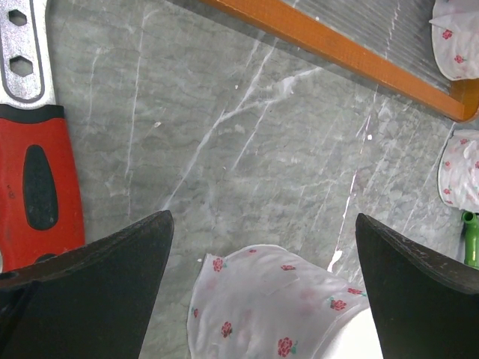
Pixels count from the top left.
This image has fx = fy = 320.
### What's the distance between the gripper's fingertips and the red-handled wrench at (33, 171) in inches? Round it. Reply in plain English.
Measured at the fingertips, my distance to the red-handled wrench is 4 inches.

